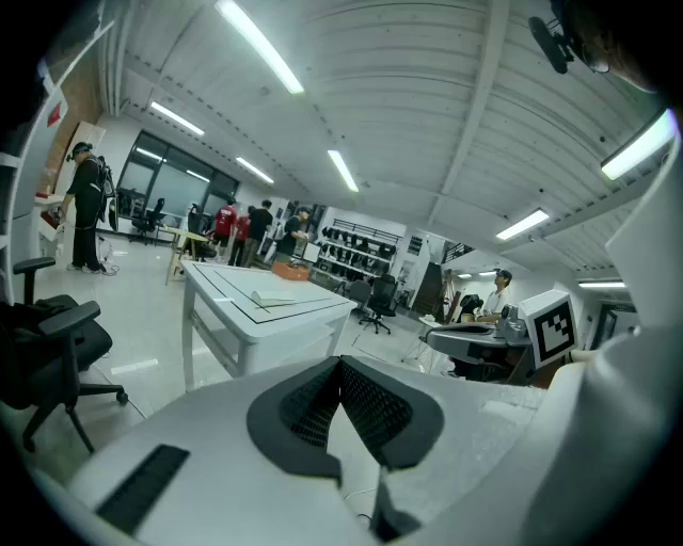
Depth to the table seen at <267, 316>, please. ~0.43 metres
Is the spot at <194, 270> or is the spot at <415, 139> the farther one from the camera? the spot at <415, 139>
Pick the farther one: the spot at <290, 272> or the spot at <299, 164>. the spot at <299, 164>
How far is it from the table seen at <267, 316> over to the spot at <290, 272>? ~0.60 metres
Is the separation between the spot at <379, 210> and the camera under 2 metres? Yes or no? no
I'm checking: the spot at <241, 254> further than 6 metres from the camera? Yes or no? no
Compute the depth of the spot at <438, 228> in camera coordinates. ~3.78 metres
